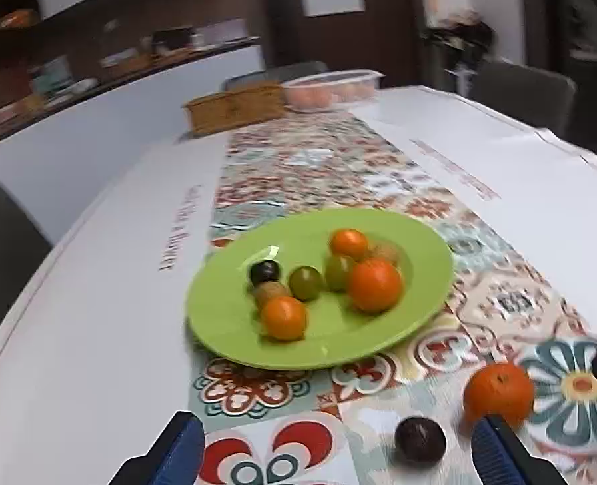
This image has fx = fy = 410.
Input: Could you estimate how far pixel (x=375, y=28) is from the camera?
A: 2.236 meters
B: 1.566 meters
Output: A
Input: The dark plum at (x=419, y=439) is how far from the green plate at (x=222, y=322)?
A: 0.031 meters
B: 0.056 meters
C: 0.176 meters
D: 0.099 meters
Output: C
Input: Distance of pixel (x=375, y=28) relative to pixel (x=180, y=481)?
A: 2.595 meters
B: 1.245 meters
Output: A
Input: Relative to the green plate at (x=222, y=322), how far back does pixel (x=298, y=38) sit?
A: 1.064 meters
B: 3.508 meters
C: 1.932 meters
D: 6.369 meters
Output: C
